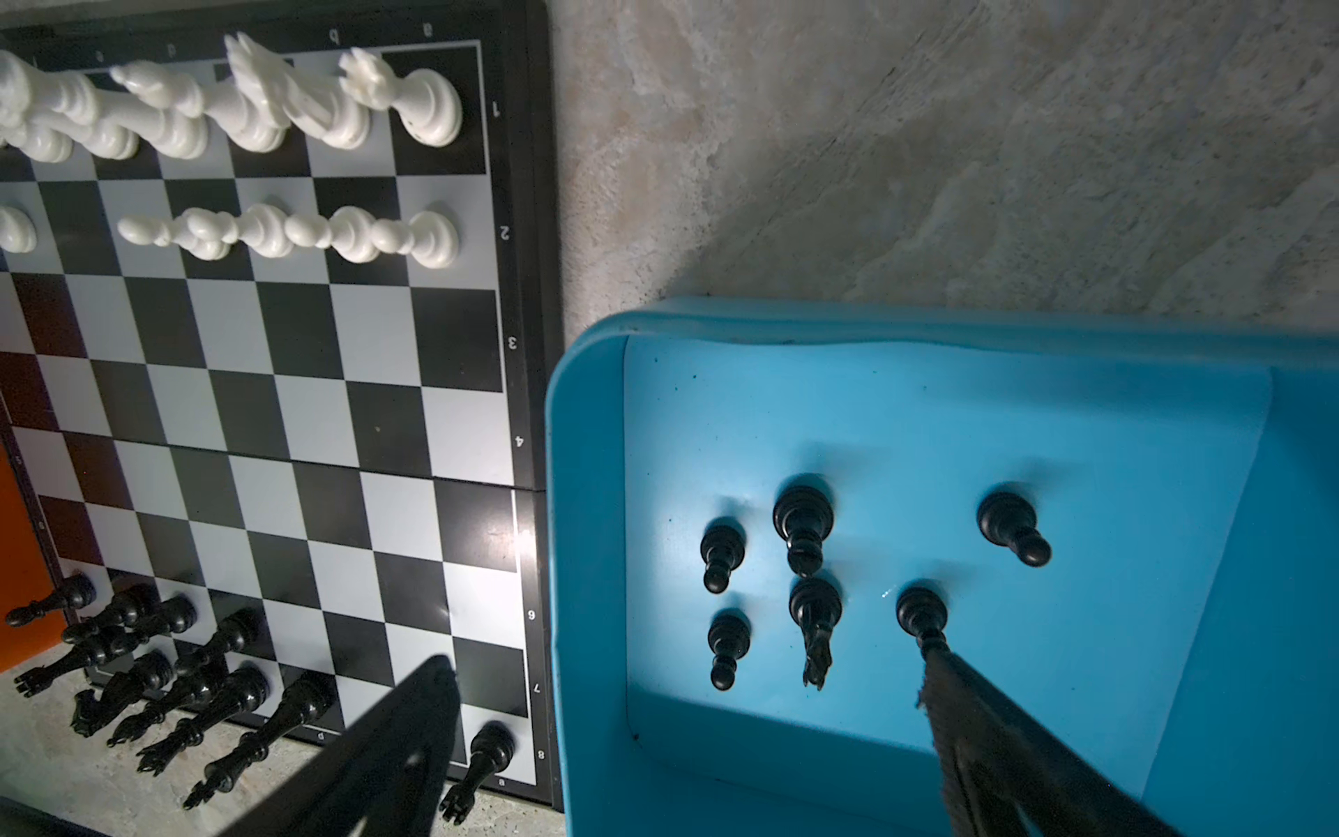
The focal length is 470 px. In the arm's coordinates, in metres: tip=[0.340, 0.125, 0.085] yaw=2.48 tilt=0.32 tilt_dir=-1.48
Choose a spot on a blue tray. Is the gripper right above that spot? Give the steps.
Blue tray: at (1086, 405)
Going straight down, the gripper lands at: (729, 511)
Offset right in the image ≈ 0.103 m
Offset up in the image ≈ 0.041 m
Image right, in the arm's axes = (cos(yaw), sin(yaw)) = (cos(2.48), sin(2.48)) = (-0.789, 0.614)
Image up, in the arm's axes = (-sin(yaw), cos(yaw)) = (-0.614, -0.789)
Move = offset right × image right + offset up × image up = 0.103 × (-0.789, 0.614) + 0.041 × (-0.614, -0.789) = (-0.106, 0.031) m
Target = tip + move = (0.340, 0.125) + (-0.106, 0.031) = (0.234, 0.156) m
Length of the move = √((-0.106)² + 0.031²) = 0.110 m
Lined up (within 0.02 m)? 0.110 ≥ 0.02, so no
